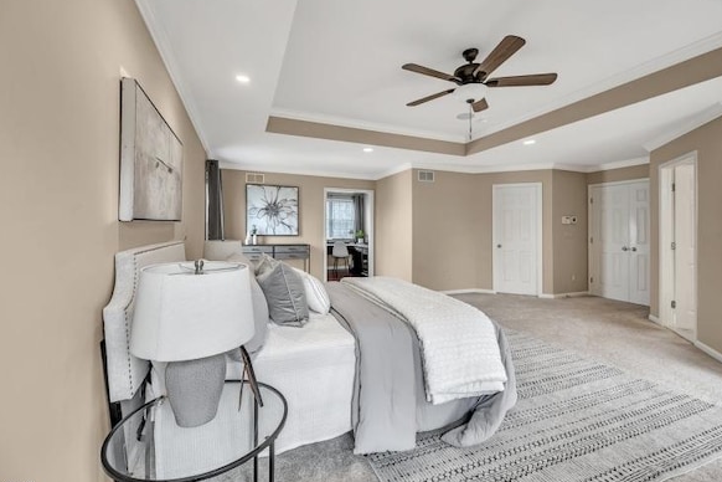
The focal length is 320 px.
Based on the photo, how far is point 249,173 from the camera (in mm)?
5854

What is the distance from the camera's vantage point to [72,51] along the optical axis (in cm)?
102

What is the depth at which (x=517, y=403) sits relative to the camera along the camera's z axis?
7.16 ft

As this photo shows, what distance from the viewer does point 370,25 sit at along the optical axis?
2274 millimetres

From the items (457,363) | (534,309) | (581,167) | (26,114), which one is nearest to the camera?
(26,114)

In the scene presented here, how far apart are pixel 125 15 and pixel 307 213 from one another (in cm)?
482

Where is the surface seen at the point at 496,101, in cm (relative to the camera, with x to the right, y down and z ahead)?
(156, -161, 360)

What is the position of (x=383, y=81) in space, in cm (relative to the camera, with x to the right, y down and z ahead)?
(23, -158, 311)

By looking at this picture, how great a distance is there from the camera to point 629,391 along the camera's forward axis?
232cm

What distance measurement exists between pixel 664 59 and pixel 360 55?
2.57 m

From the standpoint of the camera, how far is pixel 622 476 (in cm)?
153

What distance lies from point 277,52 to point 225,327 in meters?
1.90

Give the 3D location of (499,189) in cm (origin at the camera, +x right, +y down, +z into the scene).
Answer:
(255, -95, 579)

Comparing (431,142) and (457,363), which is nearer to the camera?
(457,363)

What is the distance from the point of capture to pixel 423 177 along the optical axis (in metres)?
5.50

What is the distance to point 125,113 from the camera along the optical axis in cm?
138

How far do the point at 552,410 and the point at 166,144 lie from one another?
299 centimetres

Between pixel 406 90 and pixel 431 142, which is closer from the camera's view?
pixel 406 90

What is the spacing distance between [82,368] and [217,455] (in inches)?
22.5

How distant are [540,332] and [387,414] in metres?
2.80

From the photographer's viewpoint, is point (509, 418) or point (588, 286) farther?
point (588, 286)

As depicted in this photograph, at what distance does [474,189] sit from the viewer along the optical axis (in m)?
5.87

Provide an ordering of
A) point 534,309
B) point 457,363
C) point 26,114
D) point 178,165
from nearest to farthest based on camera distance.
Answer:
1. point 26,114
2. point 457,363
3. point 178,165
4. point 534,309
